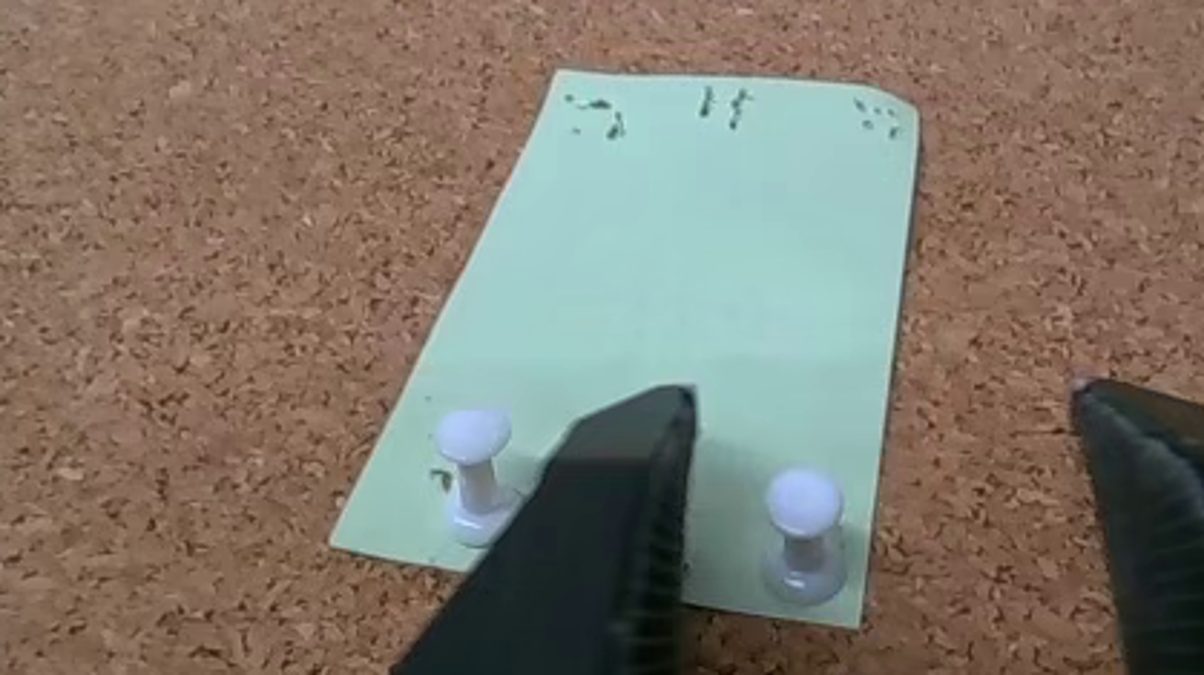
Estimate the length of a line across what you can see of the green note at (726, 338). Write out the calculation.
Real size ≈ 5.0 cm
Edge pixels: (449, 296), (895, 364)
Apparent size = sqrt((895 - 449)^2 + (364 - 296)^2) = 451 px
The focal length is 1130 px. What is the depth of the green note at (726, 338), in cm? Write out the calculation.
Distance from the camera = focal length * real size / apparent size = 1130 * 5.0 / 451 = 12.5 cm
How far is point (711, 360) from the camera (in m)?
0.120
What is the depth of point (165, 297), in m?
0.128
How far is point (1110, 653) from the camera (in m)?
0.098
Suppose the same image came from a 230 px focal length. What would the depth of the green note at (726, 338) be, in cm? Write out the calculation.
Distance from the camera = focal length * real size / apparent size = 230 * 5.0 / 451 = 2.5 cm
